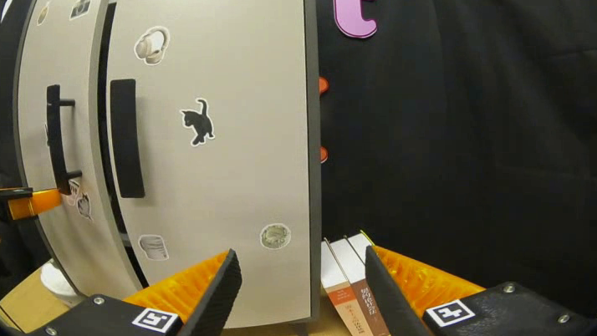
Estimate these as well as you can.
> Checking: how far is the spot at pixel [453, 35] from the spot at pixel [457, 10]?
[A] 7.0 centimeters
[B] 13.2 centimeters
[C] 3.7 centimeters
B
> In this picture, how far from the camera is the spot at pixel [247, 28]?
[A] 16.7 centimeters
[B] 28.6 centimeters
[C] 49.1 centimeters
[D] 84.4 centimeters
B
> How far away from the viewer does the spot at pixel [343, 117] sit?
[A] 42.9 centimeters
[B] 21.5 centimeters
[C] 85.5 centimeters
C
> Give me the range from the camera to the spot at pixel [439, 149].
[A] 42.9 centimeters
[B] 195.7 centimeters
[C] 91.7 centimeters
[D] 418.0 centimeters
C
> Let me know the depth of the spot at pixel [410, 233].
[A] 97.6 centimeters
[B] 67.8 centimeters
A
> How far back from the lens is the spot at pixel [453, 35]?
[A] 80.5 centimeters
[B] 45.1 centimeters
A
> Report the depth value at the spot at pixel [364, 37].
[A] 80.1 centimeters
[B] 146.9 centimeters
[C] 269.3 centimeters
[D] 493.8 centimeters
A
> Quick check: how far is the spot at pixel [343, 117] from the spot at pixel [247, 28]?
[A] 5.9 centimeters
[B] 12.9 centimeters
[C] 60.8 centimeters
[D] 28.0 centimeters
C
